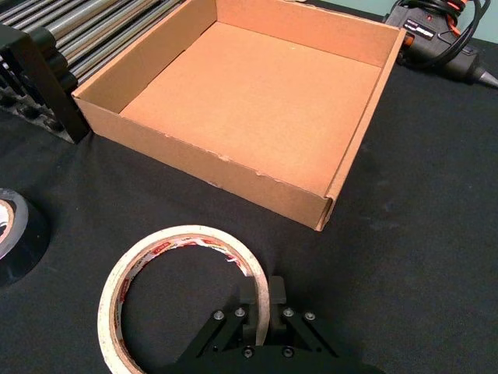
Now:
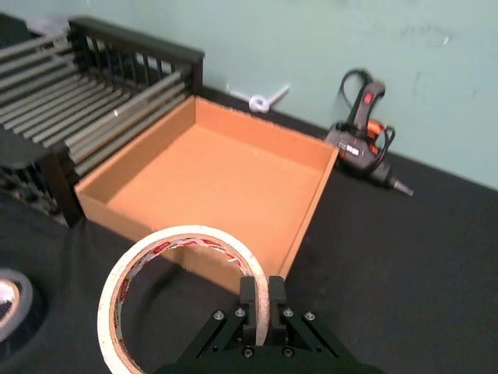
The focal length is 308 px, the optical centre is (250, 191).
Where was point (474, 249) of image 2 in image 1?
out of view
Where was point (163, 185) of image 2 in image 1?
[181, 92]
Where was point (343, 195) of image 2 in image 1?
[409, 95]
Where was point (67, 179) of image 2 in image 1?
[60, 81]
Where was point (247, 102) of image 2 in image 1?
out of view
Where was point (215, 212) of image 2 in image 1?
[245, 120]
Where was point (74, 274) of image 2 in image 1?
[82, 194]
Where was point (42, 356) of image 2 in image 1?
[51, 282]
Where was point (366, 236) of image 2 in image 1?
[443, 142]
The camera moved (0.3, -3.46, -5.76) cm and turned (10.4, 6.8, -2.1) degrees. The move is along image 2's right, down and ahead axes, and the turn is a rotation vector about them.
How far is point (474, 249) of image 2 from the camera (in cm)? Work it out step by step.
Same point in image 1: out of view, so can't triangulate
Depth ~ 31.9 cm
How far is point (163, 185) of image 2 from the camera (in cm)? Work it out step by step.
Same point in image 1: (181, 92)
Lens distortion: small
Without the rotation = (181, 92) rotated by (-10.4, -6.8, 2.1) degrees = (148, 146)
Shift in y = 146 - 185 = -39 px
Pixels from centre = 146 - 191 = -45 px
Depth = (focal length * move down - pixels from centre * move ahead) / shift = (308 * (-3.46) - (-45) * (-5.76)) / (-39) = (-1065.68 - 259.2) / (-39) = -1324.88 / (-39) = 34.0 cm
